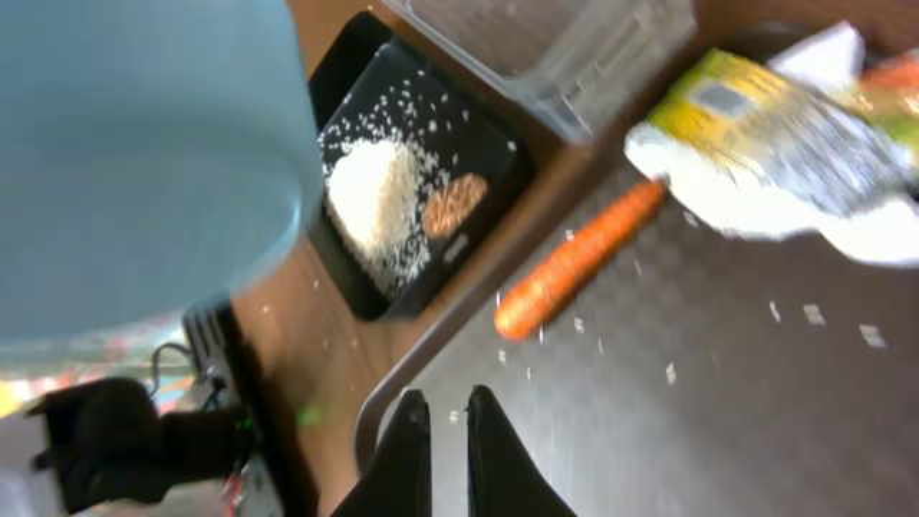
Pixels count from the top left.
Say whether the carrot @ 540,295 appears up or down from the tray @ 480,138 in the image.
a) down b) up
a
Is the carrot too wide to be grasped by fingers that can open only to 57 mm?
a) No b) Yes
a
